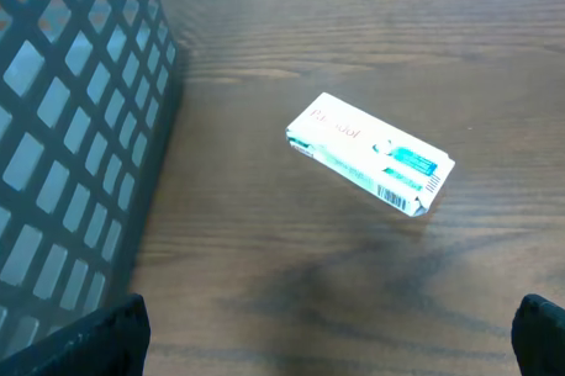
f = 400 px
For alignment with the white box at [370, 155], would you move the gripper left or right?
Right
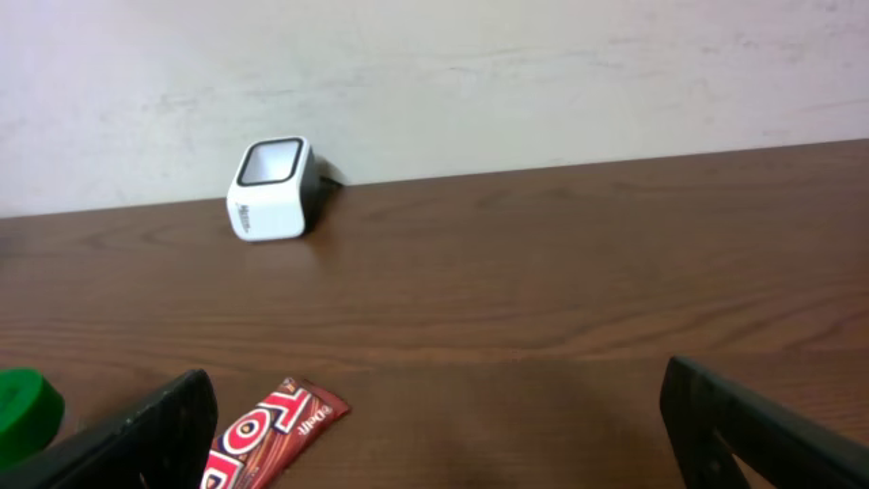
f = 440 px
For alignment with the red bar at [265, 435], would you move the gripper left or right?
Left
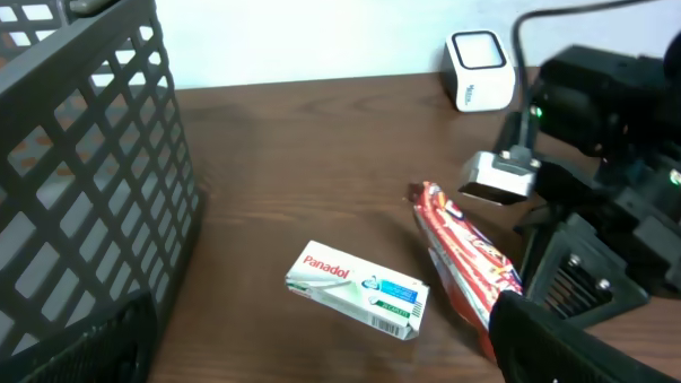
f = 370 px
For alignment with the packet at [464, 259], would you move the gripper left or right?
Right
